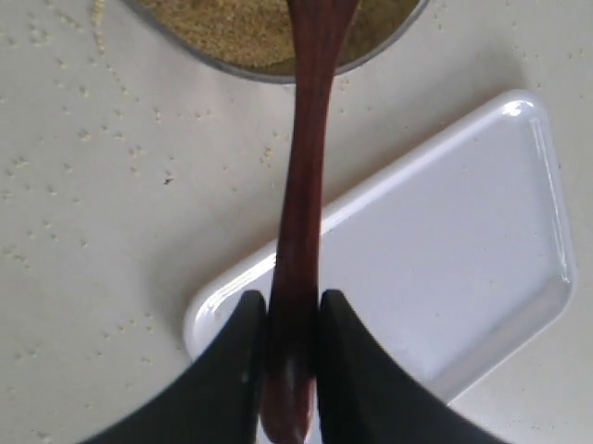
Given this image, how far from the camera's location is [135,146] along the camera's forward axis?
0.690 ft

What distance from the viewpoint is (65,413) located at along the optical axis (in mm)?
236

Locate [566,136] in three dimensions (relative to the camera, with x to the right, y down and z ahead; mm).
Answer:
(188, -46, 319)

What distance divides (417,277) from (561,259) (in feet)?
0.434

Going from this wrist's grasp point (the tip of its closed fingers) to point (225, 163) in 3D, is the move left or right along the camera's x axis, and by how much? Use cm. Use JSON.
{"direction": "left", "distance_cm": 3.4}

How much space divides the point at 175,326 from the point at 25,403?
0.079 m

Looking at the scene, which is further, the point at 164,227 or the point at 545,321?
the point at 545,321

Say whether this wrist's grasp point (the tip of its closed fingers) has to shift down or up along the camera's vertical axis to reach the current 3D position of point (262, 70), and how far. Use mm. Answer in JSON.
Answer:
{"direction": "up", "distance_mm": 79}

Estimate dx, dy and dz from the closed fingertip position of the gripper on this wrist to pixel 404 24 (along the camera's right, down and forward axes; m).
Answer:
(0.041, -0.098, 0.050)

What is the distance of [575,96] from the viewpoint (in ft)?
1.022

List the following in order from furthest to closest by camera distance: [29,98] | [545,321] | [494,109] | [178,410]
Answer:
[545,321] > [494,109] > [29,98] > [178,410]

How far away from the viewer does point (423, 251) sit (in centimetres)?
29.7

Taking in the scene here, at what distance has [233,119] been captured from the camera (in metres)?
0.224

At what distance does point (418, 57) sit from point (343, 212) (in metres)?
0.095

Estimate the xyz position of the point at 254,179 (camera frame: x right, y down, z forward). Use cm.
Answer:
(-2.1, -1.2, 23.8)

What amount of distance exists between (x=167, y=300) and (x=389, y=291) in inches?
5.52

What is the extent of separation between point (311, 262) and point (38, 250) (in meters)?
0.157

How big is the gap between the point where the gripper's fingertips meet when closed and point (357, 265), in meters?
0.164

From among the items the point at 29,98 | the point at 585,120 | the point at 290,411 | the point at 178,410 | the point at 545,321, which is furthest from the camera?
the point at 545,321

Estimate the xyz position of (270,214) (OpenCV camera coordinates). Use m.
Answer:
(-0.013, 0.006, 0.247)

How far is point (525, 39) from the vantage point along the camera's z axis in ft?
0.917

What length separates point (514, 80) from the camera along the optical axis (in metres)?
0.285

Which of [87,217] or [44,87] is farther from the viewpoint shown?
[87,217]

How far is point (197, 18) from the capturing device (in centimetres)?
15.7

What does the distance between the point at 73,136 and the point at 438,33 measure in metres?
0.195

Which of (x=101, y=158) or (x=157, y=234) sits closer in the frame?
(x=101, y=158)

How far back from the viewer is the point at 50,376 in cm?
22.8
